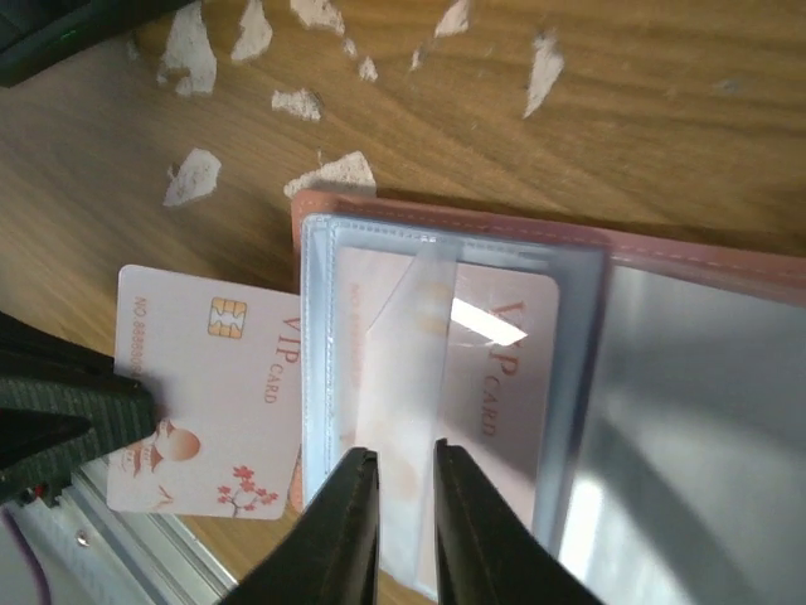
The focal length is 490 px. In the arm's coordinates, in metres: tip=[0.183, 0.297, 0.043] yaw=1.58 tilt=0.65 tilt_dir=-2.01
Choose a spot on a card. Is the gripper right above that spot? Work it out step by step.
Card: pixel (210, 345)
Spot straight below the gripper: (451, 439)
Offset right in the image ≈ -0.066 m
Offset up in the image ≈ 0.015 m
Image right, in the arm's axes = (cos(yaw), sin(yaw)) = (cos(1.58), sin(1.58)) = (-0.009, 1.000)
Image up, in the arm's axes = (-sin(yaw), cos(yaw)) = (-1.000, -0.009)
Move = offset right × image right + offset up × image up = -0.066 × (-0.009, 1.000) + 0.015 × (-1.000, -0.009) = (-0.014, -0.066) m
Goal = tip + move = (0.183, 0.297) + (-0.014, -0.066) = (0.169, 0.231) m
Distance to move = √((-0.014)² + (-0.066)²) = 0.067 m
Lined up (within 0.02 m)? 0.067 ≥ 0.02, so no
